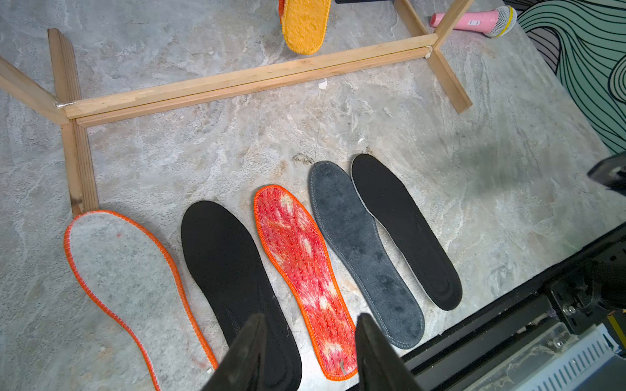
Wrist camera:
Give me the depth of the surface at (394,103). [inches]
around 15.4 inches

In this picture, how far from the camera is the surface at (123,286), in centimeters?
around 24.1 centimeters

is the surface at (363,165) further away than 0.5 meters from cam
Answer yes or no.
no

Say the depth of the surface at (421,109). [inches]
around 15.6 inches

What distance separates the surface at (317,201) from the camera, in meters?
around 0.308 meters

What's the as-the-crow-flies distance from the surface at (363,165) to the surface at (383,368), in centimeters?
around 29.4 centimeters

